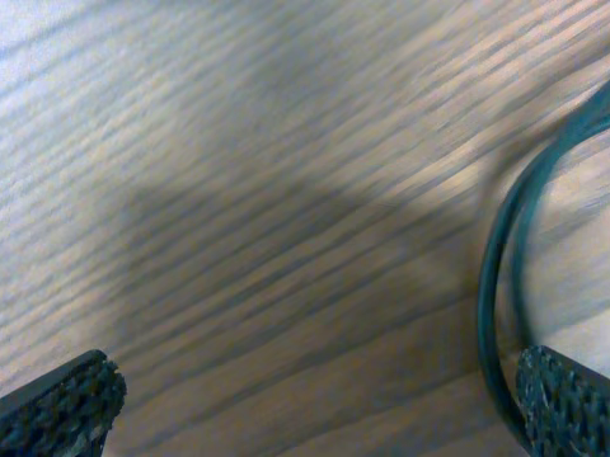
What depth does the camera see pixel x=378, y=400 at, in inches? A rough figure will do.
Its depth is about 4 inches.

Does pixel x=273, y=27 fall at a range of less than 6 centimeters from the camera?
No.

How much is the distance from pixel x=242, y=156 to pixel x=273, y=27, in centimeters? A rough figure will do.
Close to 5 centimeters.

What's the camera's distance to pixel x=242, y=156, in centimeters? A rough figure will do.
Looks like 13 centimeters.

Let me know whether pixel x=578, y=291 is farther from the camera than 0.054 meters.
Yes.

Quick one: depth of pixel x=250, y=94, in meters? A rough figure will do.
0.14 meters, roughly.

